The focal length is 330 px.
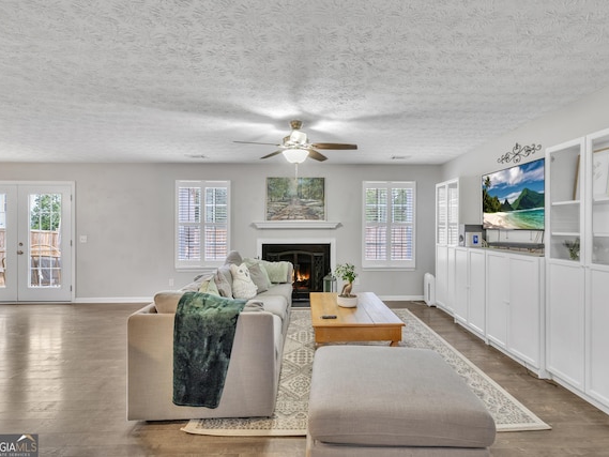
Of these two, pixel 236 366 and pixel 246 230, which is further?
pixel 246 230

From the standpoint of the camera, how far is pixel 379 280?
6.05 metres

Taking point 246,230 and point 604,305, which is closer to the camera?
point 604,305

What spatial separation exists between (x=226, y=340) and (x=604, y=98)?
139 inches

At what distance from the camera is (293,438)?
2.16m

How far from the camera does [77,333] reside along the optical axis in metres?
4.31

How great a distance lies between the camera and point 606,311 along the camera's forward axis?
2.31 m

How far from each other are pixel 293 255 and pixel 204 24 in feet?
14.6

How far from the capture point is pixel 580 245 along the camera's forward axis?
2.58 meters

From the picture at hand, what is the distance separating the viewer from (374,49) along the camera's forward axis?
2.13 m

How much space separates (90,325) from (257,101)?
3.88 m

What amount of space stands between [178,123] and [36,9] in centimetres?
194

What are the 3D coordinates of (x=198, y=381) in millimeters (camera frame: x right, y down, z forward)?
(-721, 1044, 2292)

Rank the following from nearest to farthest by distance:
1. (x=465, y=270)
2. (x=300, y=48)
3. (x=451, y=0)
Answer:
(x=451, y=0)
(x=300, y=48)
(x=465, y=270)

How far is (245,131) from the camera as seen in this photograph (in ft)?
13.0

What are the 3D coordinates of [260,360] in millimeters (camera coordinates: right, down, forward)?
(-303, 916, 2327)

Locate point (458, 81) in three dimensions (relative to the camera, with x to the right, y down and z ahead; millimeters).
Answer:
(1213, -1152, 2588)

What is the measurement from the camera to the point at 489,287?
372 centimetres

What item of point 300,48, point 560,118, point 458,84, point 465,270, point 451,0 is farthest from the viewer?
point 465,270

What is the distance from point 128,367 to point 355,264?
4303 mm

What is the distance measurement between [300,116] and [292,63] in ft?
3.40

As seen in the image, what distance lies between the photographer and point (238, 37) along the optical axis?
2.02 m

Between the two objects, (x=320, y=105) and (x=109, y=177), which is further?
(x=109, y=177)
